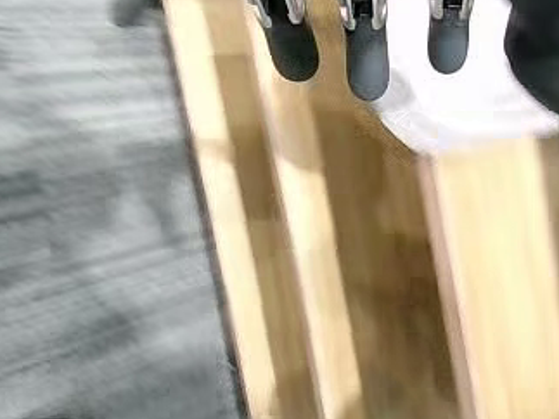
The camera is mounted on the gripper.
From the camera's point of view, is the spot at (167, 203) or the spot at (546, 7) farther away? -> the spot at (167, 203)
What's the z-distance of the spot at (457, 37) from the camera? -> 14.3 centimetres
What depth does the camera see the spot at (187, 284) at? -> 60.3 centimetres
